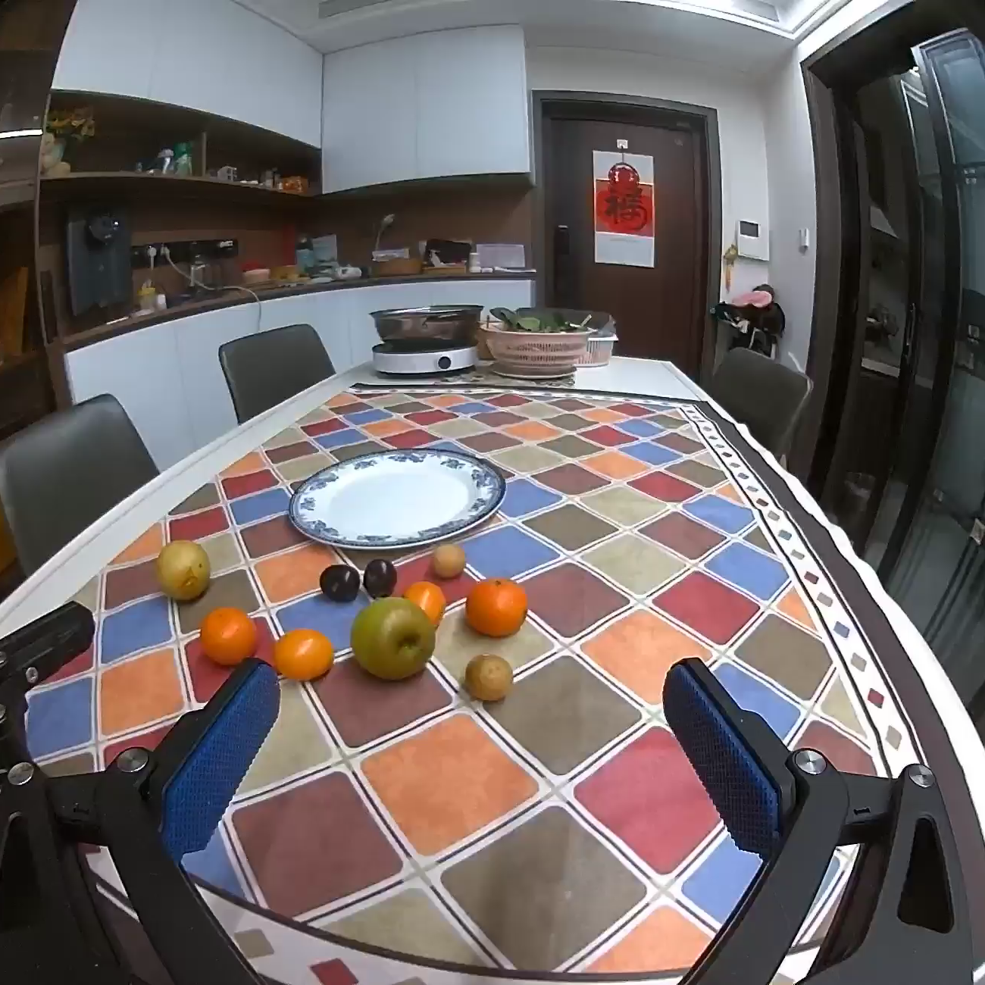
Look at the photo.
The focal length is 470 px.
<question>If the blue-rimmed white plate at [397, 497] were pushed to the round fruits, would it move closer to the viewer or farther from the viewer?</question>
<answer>closer</answer>
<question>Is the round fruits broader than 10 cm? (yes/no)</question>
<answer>no</answer>
